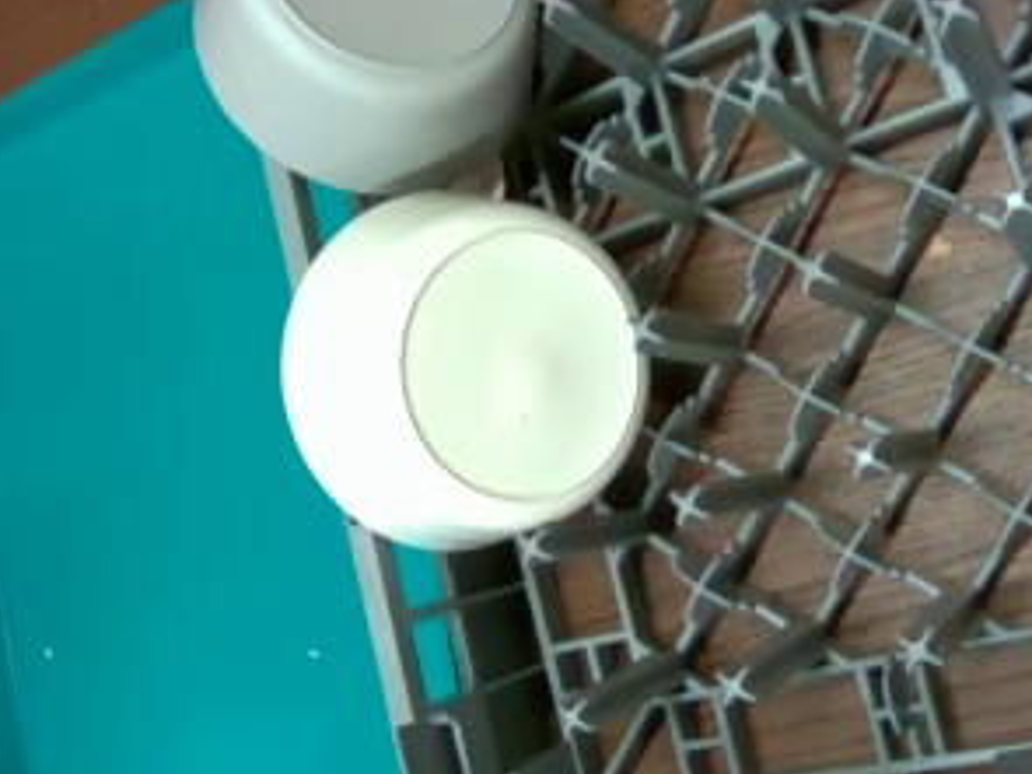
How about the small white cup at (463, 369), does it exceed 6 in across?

No

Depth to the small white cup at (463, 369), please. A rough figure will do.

~33 cm

